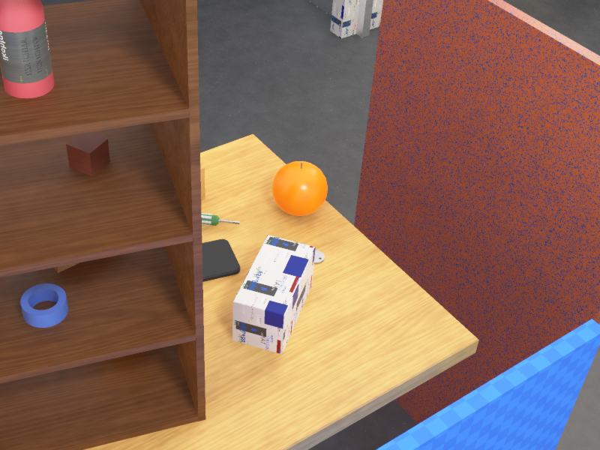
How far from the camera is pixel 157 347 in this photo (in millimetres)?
942

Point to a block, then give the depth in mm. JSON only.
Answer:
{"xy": [88, 153], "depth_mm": 893}

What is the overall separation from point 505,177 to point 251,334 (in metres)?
0.53

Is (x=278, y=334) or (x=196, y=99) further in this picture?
(x=278, y=334)

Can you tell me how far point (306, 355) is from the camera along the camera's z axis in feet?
3.73

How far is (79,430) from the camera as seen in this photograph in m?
1.02

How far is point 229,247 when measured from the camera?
1270mm

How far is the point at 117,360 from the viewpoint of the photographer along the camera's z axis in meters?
1.10

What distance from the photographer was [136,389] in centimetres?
106.9

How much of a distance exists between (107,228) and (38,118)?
15.3cm

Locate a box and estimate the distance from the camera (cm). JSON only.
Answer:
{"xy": [273, 294], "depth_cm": 111.2}

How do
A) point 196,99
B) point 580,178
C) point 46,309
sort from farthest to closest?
point 580,178 → point 46,309 → point 196,99

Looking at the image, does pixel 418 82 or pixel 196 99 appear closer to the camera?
pixel 196 99

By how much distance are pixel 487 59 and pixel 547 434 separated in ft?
1.91

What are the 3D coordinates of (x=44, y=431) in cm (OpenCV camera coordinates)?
(-29.4, 23.8, 101.7)

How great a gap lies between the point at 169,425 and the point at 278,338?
17.5 cm

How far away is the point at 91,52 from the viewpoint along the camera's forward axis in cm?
81.9

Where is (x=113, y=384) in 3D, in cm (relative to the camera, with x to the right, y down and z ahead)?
(-22.6, 19.3, 107.3)

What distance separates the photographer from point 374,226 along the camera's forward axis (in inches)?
70.43
